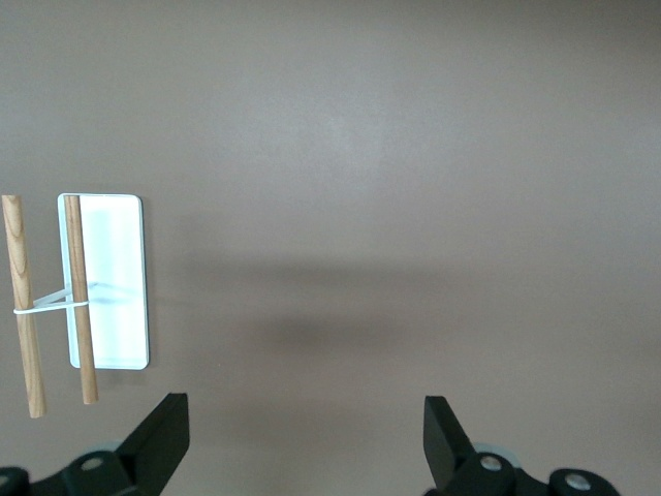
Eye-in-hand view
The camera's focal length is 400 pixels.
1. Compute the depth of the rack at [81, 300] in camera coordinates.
442 millimetres.
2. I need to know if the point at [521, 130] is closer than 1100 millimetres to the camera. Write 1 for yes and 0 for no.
1
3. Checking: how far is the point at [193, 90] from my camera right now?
500 millimetres.
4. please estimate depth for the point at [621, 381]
557 millimetres.
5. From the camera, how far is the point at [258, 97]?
501 millimetres.
